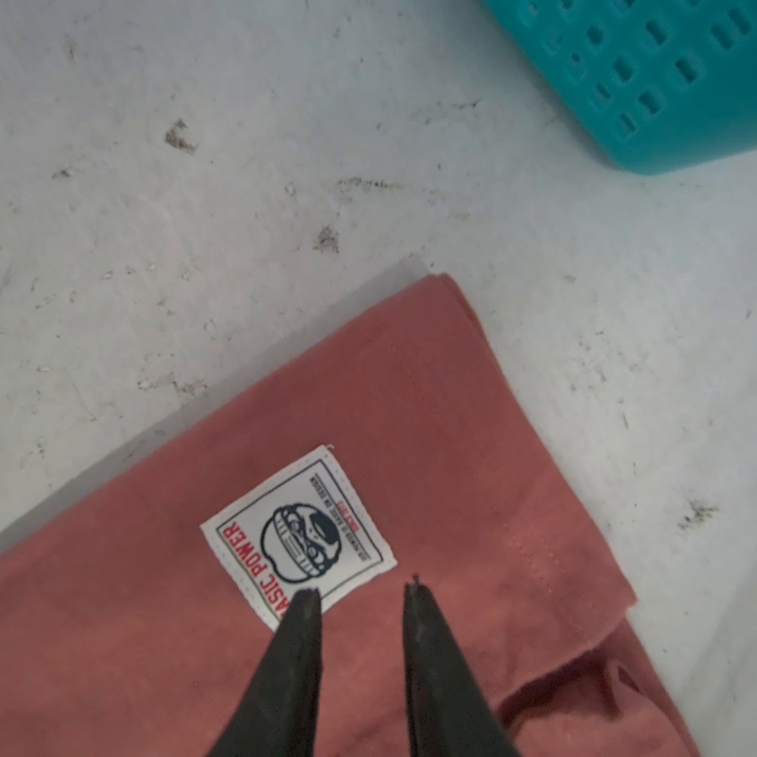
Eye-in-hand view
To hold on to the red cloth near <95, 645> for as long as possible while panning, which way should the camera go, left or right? left
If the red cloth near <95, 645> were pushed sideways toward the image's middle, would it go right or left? right
